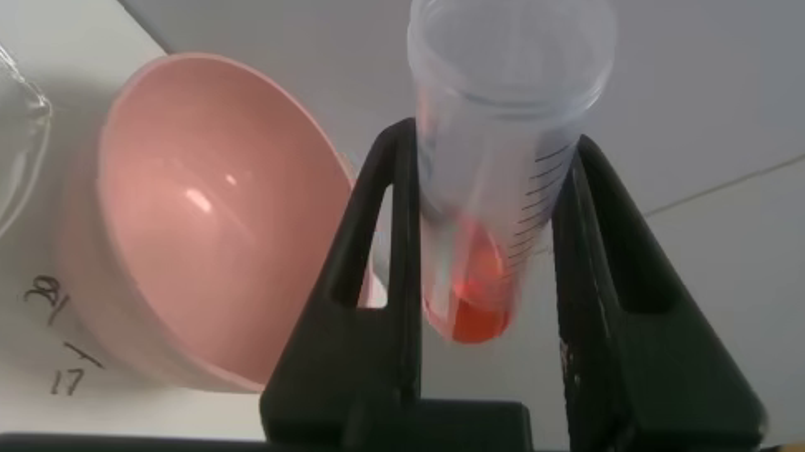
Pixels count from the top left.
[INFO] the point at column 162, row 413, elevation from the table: 0.0 inches
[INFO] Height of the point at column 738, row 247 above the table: 10.2 inches
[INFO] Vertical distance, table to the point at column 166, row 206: 0.8 inches
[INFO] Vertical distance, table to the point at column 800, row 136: 12.3 inches
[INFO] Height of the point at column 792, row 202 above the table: 11.8 inches
